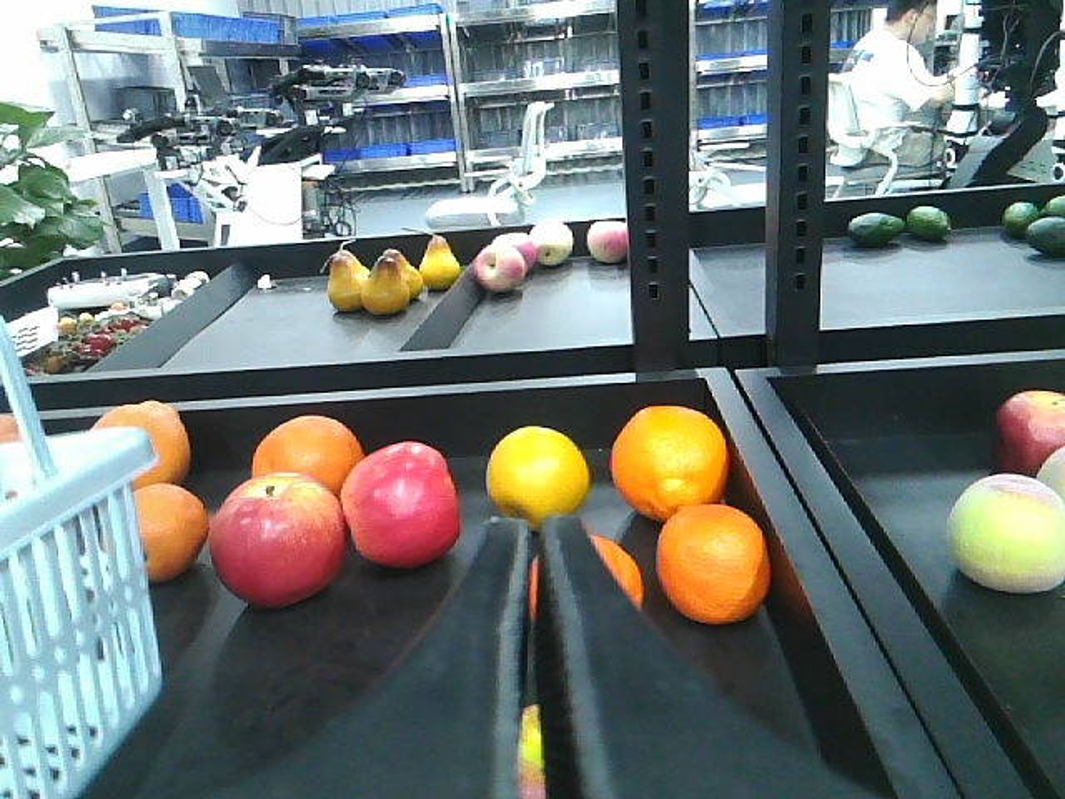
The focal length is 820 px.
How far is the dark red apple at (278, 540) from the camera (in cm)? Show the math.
Actual size ≈ 9.3 cm
Edge pixels: (208, 540), (345, 540)
Size in pixels = 345 - 208 = 137 px
Distance from the camera = focal length · actual size / size in pixels = 820 · 9.3 / 137 = 55.7 cm
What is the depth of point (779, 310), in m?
0.778
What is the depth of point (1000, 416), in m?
0.690
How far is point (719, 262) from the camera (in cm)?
141.7
